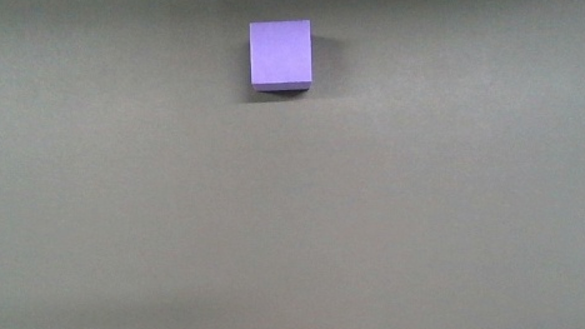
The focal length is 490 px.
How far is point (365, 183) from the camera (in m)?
0.557
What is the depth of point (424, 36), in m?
0.532
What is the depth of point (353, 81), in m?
0.541
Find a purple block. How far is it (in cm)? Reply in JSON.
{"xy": [279, 43], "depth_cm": 48.8}
